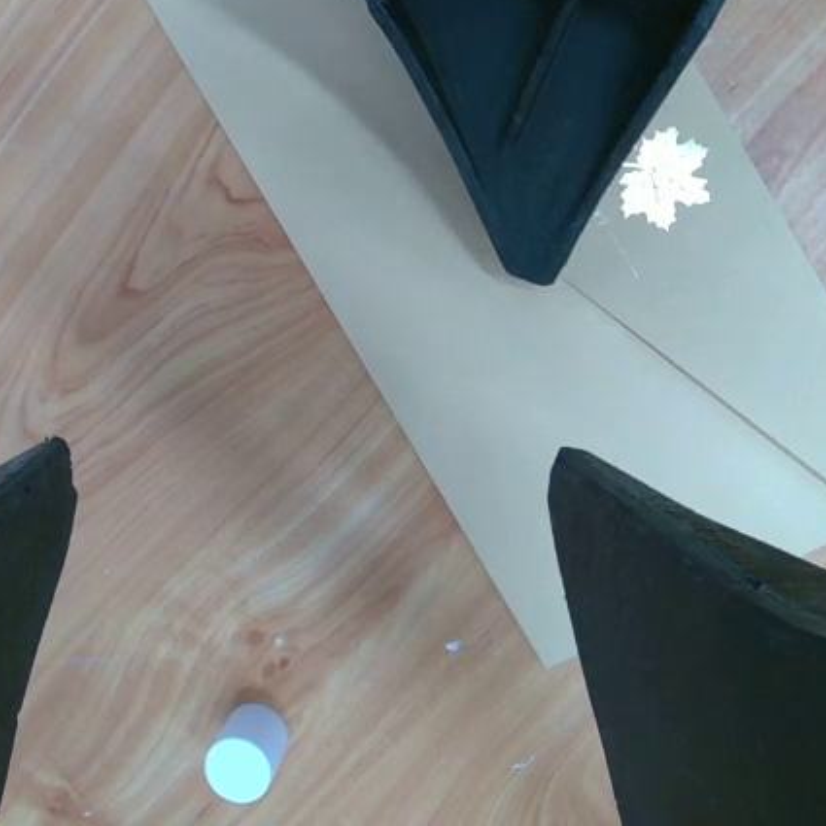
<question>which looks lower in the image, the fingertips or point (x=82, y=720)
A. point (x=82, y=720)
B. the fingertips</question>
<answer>A.</answer>
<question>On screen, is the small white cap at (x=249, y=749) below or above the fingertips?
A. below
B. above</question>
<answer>A.</answer>
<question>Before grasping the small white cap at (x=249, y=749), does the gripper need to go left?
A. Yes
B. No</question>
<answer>A.</answer>
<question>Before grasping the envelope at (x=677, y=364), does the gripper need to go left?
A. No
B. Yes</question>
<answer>A.</answer>
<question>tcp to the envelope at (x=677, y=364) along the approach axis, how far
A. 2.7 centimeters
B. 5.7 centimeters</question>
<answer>B.</answer>
